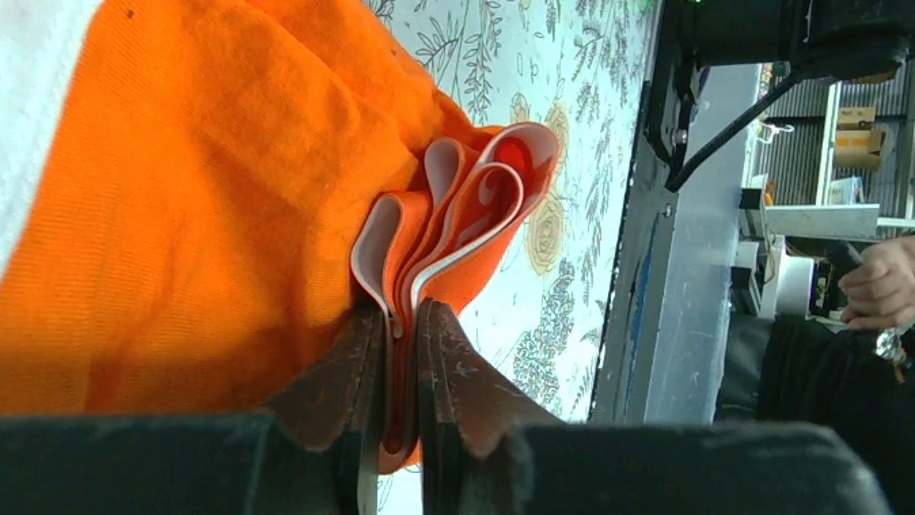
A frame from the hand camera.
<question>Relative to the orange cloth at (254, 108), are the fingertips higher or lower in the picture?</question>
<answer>lower</answer>
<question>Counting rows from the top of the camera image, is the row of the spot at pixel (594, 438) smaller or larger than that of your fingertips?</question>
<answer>larger</answer>
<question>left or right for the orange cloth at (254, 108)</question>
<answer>left</answer>
